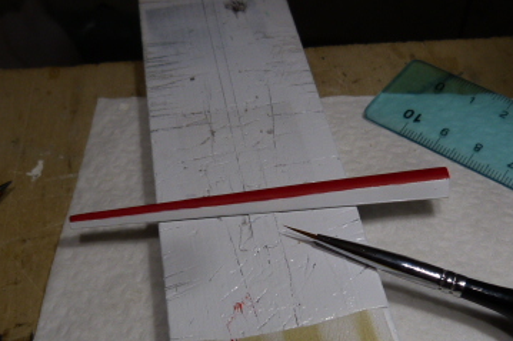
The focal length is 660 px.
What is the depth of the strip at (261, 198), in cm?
14.9
